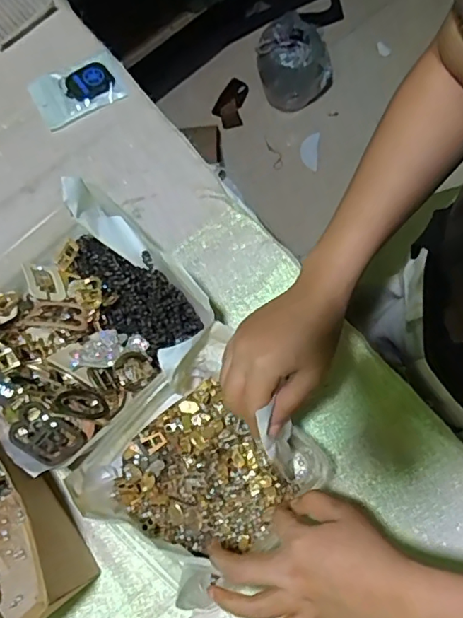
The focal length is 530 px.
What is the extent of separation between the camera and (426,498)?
0.47m

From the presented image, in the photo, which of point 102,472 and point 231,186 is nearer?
point 102,472

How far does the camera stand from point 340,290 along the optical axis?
0.37m

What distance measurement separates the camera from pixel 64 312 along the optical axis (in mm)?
512

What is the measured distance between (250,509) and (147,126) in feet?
1.35

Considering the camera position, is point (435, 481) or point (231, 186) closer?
point (435, 481)

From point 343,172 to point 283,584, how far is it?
114.5cm

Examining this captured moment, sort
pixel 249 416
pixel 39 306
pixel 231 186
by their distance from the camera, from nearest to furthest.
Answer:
pixel 249 416 → pixel 39 306 → pixel 231 186

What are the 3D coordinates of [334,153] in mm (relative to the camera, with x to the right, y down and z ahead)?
(262, -390, 1351)

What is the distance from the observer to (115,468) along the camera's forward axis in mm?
473

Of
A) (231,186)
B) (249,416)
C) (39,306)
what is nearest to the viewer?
(249,416)

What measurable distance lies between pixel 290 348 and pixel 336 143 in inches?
43.40

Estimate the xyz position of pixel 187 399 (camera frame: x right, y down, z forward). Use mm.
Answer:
(-39, 83, 483)

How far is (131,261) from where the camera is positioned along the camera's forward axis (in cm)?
51.6

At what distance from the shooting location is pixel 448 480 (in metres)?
0.48

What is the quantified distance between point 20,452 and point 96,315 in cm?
14.4

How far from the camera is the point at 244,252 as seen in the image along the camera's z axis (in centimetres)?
55.8

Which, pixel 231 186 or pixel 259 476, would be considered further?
pixel 231 186

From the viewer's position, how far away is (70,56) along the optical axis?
2.105ft

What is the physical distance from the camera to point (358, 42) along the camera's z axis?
54.50 inches

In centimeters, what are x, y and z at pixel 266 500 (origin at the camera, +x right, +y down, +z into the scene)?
(3.1, 16.6, 45.0)

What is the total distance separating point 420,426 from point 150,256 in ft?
1.00

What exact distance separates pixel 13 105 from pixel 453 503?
2.040 ft
